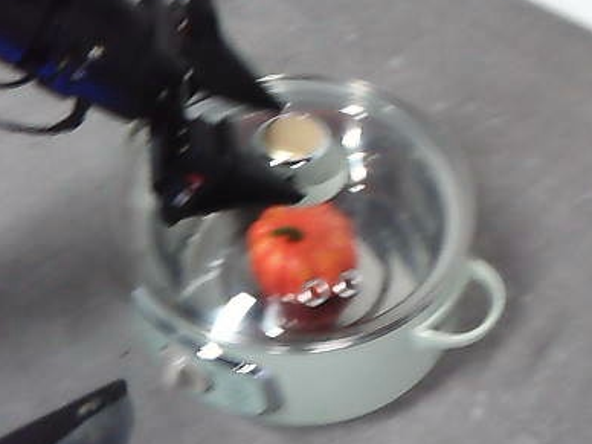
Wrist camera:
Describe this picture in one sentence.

A black robot gripper reaches over a pale green pot with a glass lid and a small orange-red pumpkin, all on a grey surface.

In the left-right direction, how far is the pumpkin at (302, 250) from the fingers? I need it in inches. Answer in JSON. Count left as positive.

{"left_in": 2.0}

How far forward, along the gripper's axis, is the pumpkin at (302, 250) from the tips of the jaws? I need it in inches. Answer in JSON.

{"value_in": 13.3}

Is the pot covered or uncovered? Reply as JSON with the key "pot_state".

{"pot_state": "covered"}

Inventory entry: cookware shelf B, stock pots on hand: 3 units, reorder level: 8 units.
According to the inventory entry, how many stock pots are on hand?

3 units

